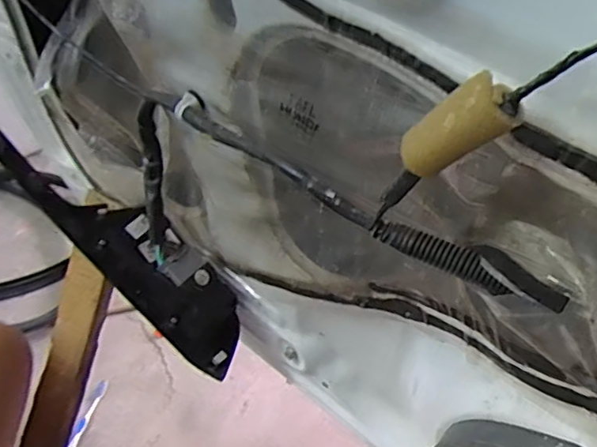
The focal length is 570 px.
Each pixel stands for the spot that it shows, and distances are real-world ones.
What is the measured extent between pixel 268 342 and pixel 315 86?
328mm

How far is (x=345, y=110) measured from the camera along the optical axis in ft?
1.140

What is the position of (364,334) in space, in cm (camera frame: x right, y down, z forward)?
(5.9, 9.8, 49.7)

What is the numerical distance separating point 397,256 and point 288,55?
159 millimetres

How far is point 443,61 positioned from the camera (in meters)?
0.267

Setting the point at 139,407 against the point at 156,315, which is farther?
the point at 139,407

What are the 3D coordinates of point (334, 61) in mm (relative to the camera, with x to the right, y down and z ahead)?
(21, -93, 325)

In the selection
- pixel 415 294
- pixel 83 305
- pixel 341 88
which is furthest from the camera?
pixel 83 305

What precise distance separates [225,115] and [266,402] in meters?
0.737

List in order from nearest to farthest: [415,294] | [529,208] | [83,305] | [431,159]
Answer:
[431,159] → [529,208] → [415,294] → [83,305]

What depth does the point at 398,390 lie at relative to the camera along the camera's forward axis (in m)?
0.507

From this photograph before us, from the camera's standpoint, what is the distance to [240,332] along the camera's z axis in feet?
1.962

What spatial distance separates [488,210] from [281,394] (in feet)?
2.623

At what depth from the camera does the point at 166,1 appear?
1.349 ft

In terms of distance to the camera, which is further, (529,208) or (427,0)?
(529,208)

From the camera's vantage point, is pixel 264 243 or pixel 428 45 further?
pixel 264 243

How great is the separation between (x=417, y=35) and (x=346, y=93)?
7.4 cm

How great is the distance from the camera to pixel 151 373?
1096 millimetres

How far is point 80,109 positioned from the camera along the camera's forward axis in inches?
23.60

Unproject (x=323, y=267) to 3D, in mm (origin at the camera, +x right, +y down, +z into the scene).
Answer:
(20, 36, 466)

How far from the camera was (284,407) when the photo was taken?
102.5 centimetres

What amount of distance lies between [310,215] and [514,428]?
0.692ft

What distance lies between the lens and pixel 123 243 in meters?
0.550
